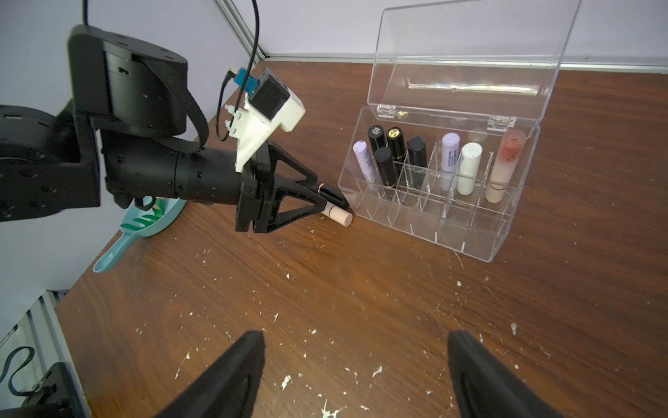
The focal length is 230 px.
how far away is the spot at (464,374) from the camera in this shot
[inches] 3
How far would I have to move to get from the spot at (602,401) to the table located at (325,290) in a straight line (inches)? 10
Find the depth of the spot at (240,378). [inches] 3
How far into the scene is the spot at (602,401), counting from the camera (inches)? 7
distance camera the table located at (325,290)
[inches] 12
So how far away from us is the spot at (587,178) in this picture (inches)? 11
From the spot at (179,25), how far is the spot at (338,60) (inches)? 15
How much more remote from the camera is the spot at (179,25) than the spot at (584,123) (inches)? 9
